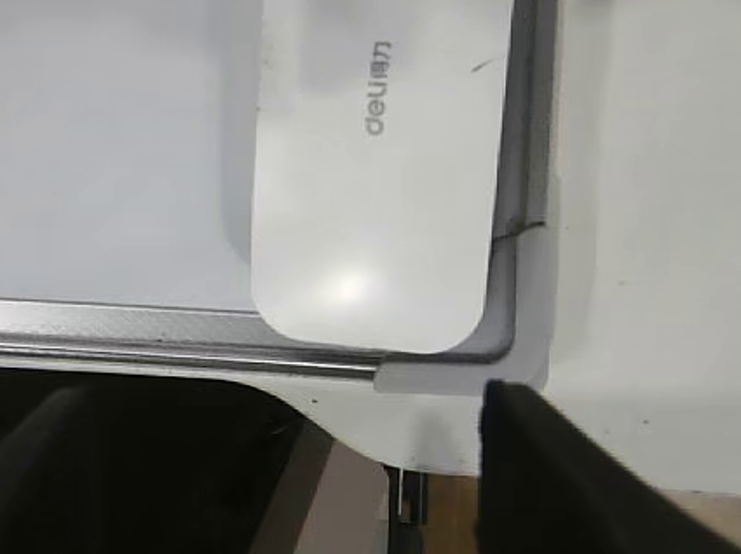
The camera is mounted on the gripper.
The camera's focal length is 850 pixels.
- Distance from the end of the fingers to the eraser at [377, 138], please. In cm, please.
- 10.9 cm
